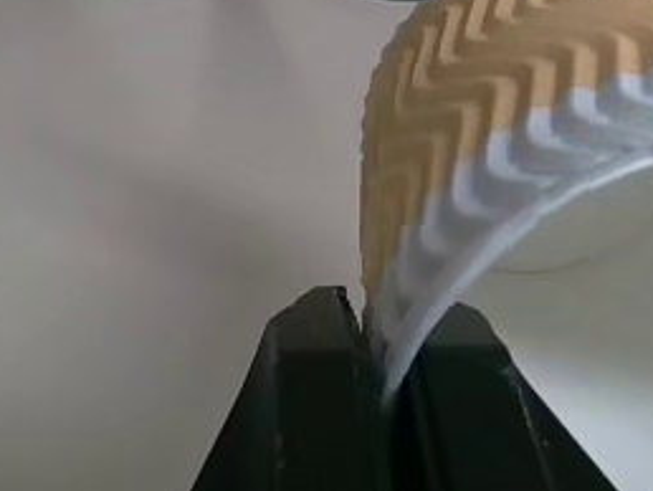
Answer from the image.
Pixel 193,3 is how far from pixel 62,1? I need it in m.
0.035
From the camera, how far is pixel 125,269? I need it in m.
0.280
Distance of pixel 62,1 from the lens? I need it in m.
0.242
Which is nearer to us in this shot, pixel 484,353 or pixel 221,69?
pixel 484,353
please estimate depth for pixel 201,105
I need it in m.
0.270
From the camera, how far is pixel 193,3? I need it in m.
0.258
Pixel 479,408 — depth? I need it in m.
0.072
